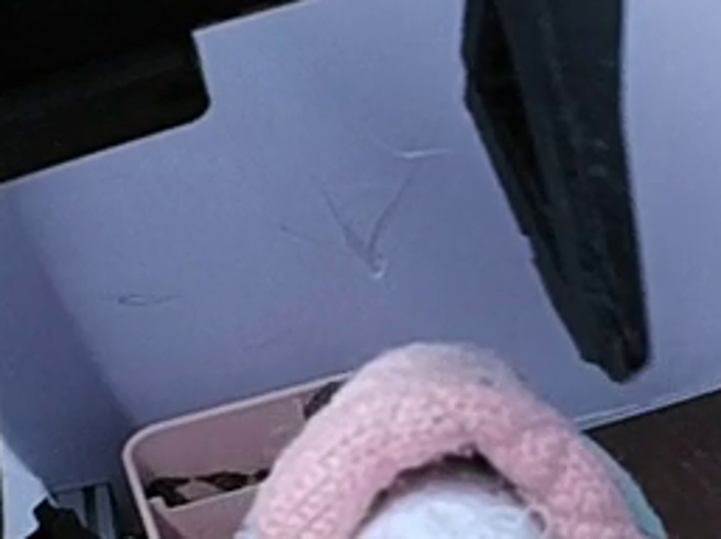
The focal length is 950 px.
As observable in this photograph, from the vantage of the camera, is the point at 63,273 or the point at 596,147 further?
the point at 63,273

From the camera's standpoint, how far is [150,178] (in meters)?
0.588

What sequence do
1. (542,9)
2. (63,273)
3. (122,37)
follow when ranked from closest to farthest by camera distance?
(542,9) → (122,37) → (63,273)

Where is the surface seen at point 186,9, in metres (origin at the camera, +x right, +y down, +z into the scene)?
(-0.029, -0.042, 0.149)

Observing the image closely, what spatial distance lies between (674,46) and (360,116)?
237 millimetres

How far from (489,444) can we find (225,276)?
556 millimetres

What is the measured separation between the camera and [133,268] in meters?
0.608

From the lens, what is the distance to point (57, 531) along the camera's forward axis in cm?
39.9

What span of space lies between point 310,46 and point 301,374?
0.230m

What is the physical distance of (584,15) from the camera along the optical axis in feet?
0.369

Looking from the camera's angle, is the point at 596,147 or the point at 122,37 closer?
the point at 596,147

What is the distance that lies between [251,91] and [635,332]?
493 millimetres

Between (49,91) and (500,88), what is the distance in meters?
0.076

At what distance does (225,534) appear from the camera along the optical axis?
0.539 metres

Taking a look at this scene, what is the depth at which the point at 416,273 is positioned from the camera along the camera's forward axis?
664mm

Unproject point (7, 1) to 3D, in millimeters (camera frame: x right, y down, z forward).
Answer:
(-54, -39, 134)

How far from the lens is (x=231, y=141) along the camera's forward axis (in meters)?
0.593

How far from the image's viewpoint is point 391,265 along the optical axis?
0.657 metres

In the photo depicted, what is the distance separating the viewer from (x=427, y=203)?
64.6 cm

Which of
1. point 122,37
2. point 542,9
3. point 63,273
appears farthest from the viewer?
point 63,273

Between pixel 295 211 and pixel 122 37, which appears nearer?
pixel 122 37

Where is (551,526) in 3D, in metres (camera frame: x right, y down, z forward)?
(0.016, 0.022, 0.079)

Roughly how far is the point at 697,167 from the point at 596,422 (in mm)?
218
